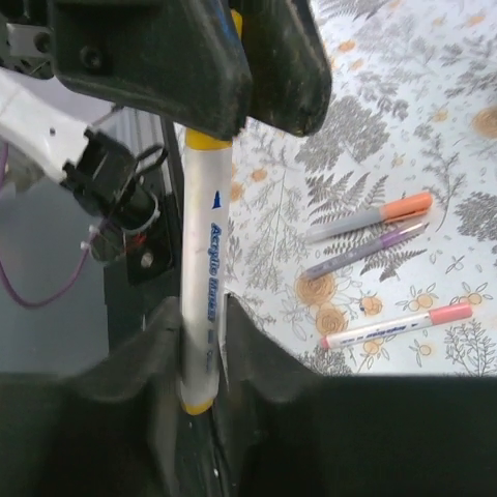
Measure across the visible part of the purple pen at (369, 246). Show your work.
Real size ≈ 12.0 cm
Edge pixels: (302, 276), (424, 223)
Size in the image = √((424 - 302)² + (276 - 223)²) = 133 px
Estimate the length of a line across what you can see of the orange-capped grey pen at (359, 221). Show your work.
Real size ≈ 12.0 cm
Edge pixels: (305, 238), (432, 200)
Size in the image = √((432 - 305)² + (238 - 200)²) = 133 px
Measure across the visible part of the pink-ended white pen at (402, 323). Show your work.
Real size ≈ 12.1 cm
Edge pixels: (321, 343), (471, 308)
Size in the image = √((471 - 321)² + (343 - 308)²) = 154 px
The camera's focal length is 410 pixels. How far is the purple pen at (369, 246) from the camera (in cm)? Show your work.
Depth = focal length × real size / size in the image = 410 × 12.0 / 133 = 37.0 cm
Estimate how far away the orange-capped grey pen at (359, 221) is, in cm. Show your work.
Depth = focal length × real size / size in the image = 410 × 12.0 / 133 = 37.0 cm
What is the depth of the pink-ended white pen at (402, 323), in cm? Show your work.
Depth = focal length × real size / size in the image = 410 × 12.1 / 154 = 32.2 cm
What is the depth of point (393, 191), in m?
0.41
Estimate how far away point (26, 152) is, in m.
0.44
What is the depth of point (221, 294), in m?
0.12
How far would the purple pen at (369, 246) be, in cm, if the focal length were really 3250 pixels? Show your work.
Depth = focal length × real size / size in the image = 3250 × 12.0 / 133 = 293.2 cm
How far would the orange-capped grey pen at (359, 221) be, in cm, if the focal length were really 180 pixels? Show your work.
Depth = focal length × real size / size in the image = 180 × 12.0 / 133 = 16.2 cm
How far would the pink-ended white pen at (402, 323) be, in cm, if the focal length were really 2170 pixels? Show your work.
Depth = focal length × real size / size in the image = 2170 × 12.1 / 154 = 170.5 cm
